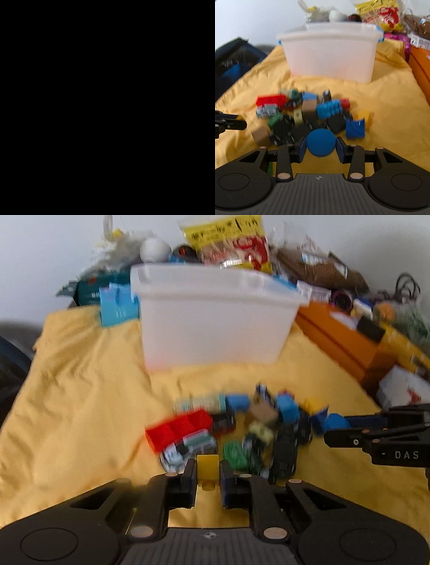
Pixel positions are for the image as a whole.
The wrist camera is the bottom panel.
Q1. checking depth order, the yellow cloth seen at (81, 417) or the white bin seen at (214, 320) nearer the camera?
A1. yellow cloth

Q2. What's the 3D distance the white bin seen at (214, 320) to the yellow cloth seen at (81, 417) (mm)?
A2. 222

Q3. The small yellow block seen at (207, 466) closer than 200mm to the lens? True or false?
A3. true

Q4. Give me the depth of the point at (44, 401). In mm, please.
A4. 243

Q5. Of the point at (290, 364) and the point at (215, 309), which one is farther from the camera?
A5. point at (290, 364)

